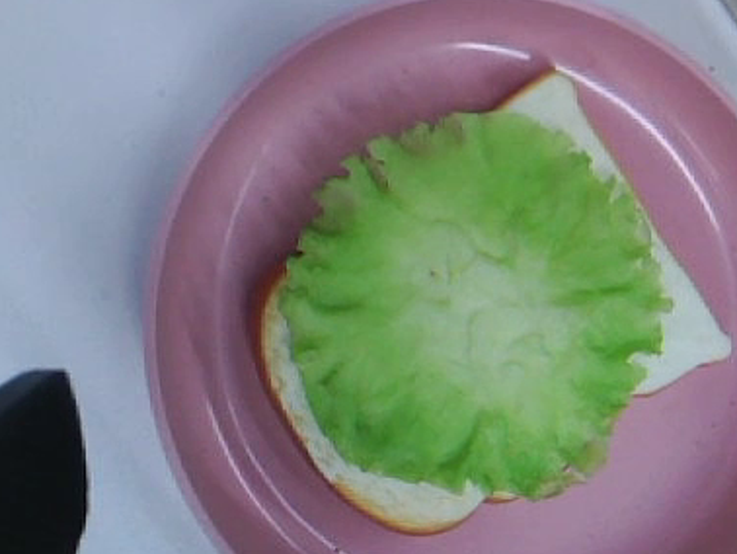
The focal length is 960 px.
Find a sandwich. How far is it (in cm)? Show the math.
Pixel: (482, 295)
Edges: (288, 426), (642, 209)
Size in the image = √((642 − 288)² + (426 − 209)²) = 415 px
Real size ≈ 12.8 cm
Depth = focal length × real size / size in the image = 960 × 12.8 / 415 = 29.6 cm
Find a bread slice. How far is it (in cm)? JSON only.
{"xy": [693, 340], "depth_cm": 31.0}
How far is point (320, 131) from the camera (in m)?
0.308
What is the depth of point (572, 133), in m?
0.310
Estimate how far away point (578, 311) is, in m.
0.300
